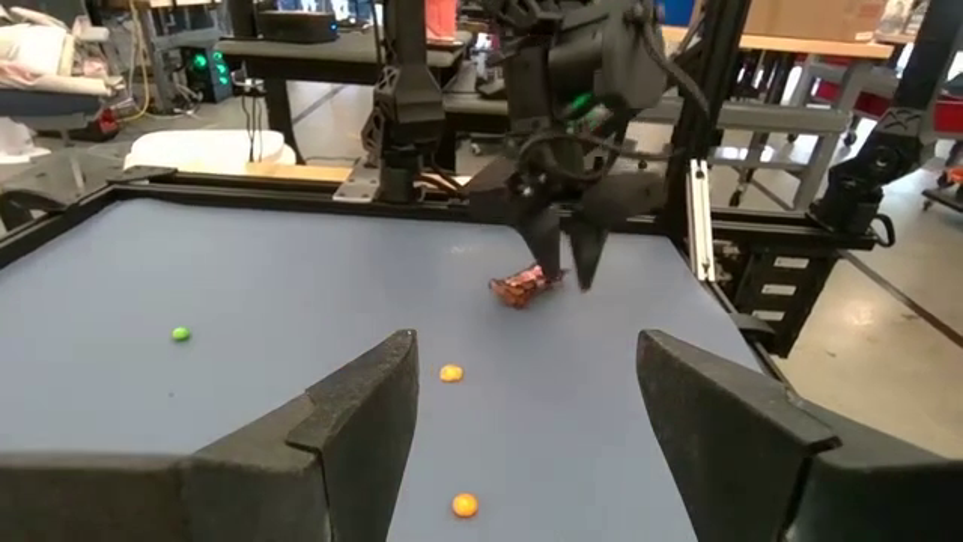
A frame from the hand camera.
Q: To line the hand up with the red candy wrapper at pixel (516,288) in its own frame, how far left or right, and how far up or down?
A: right 1.9 cm, then down 11.8 cm
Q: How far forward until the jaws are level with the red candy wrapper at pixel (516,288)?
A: 34.7 cm
